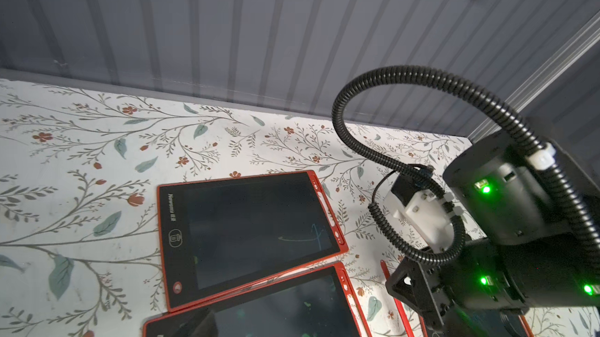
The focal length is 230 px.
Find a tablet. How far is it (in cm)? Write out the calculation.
Position in the image: (243, 230)
Opposite edges: (161, 250), (325, 196)
Span in the image = √((325 - 161)² + (250 - 196)²) = 173 px
Real span ≈ 22.3 cm
Depth = focal length × real span / span in the image = 230 × 22.3 / 173 = 29.6 cm
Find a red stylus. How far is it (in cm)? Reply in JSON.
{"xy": [406, 321], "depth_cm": 30.9}
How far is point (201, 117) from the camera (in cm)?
37.8
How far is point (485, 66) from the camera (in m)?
0.567
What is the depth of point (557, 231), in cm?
14.0
